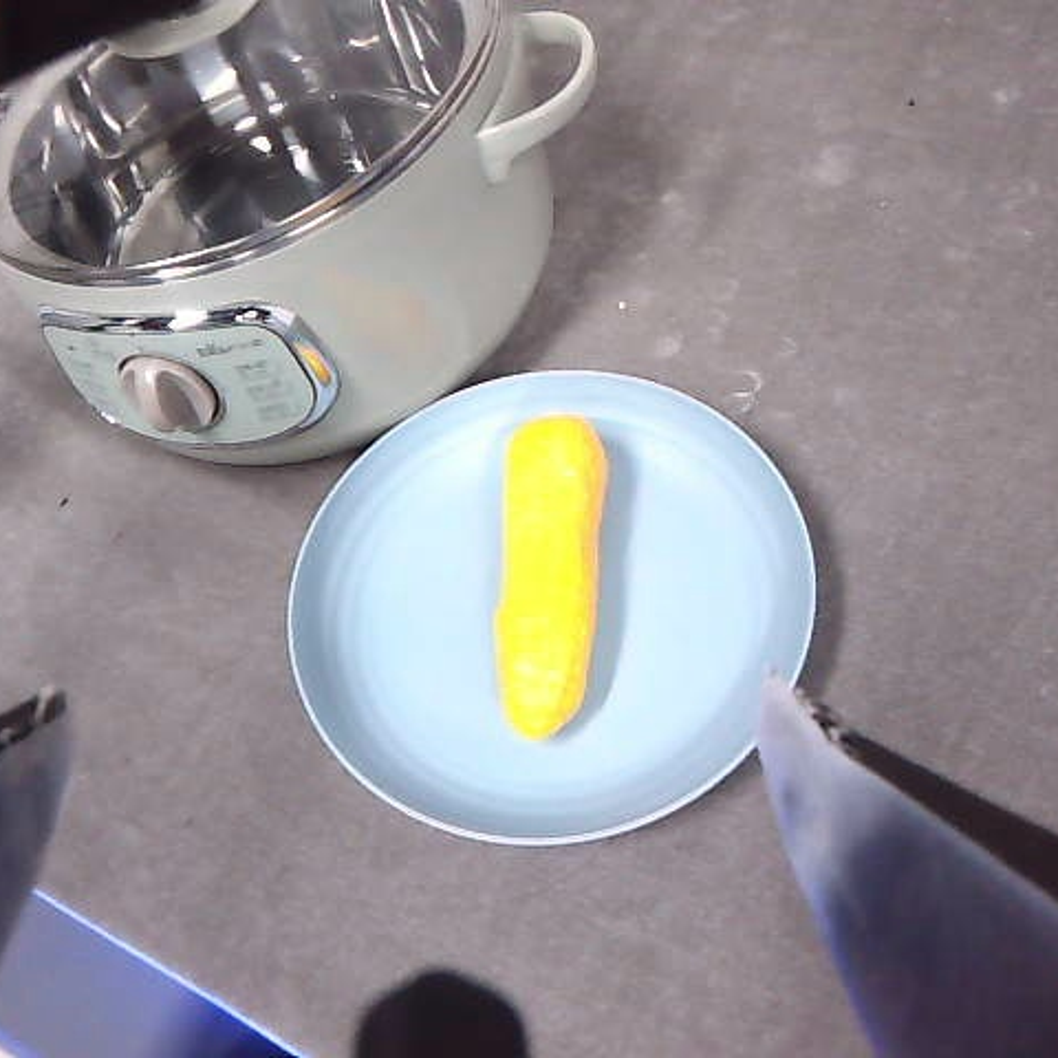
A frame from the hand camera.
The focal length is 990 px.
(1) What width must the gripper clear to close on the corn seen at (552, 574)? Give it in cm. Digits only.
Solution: 3.6
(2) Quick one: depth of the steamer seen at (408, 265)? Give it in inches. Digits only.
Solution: 15.0
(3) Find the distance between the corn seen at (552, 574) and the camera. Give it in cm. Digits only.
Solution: 36.7
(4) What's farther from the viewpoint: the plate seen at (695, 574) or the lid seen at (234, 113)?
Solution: lid
